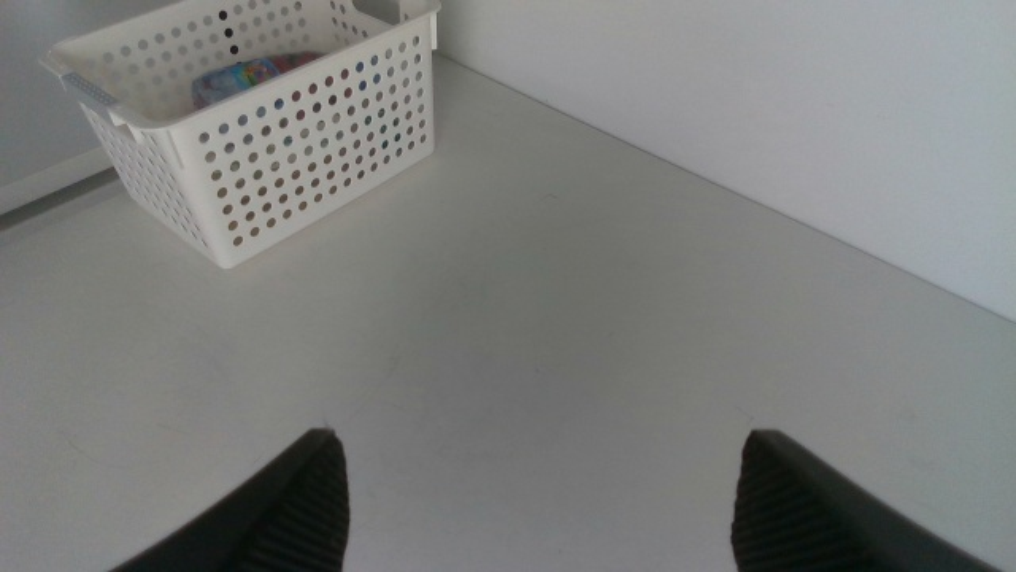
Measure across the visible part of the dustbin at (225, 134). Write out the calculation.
Actual span ≈ 28.0 cm
Edge pixels: (96, 134), (434, 134)
Span in pixels = 434 − 96 = 338 px
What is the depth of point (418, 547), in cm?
41.0
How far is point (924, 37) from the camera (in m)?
0.471
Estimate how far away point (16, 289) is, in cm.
58.4
